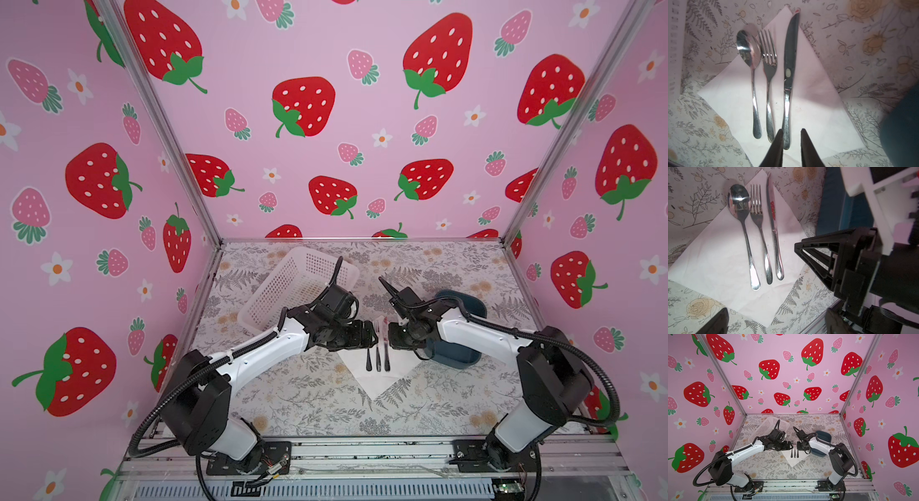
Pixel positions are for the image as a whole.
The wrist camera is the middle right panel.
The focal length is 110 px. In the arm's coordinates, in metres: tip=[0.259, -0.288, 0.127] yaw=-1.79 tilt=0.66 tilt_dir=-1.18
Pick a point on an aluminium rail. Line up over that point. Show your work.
Aluminium rail: at (810, 332)
Going straight down, the gripper lands at: (739, 276)
Error right in the image: about 0.194 m
Error up in the image: about -0.190 m
Image right, in the arm's axes = (cos(yaw), sin(yaw)) = (cos(-1.79), sin(-1.79)) = (-0.217, -0.976)
Image up, in the arm's axes = (-sin(yaw), cos(yaw)) = (0.976, -0.217)
Move = error right * image right + error up * image up = 0.194 * (-0.217, -0.976) + (-0.190) * (0.976, -0.217) = (-0.228, -0.148) m
New position = tip + move = (0.259, -0.288) + (-0.228, -0.148) = (0.031, -0.436) m
Distance to move = sqrt((-0.228)^2 + (-0.148)^2) = 0.272 m
Lined up to begin with (within 0.02 m)? 0.272 >= 0.02, so no
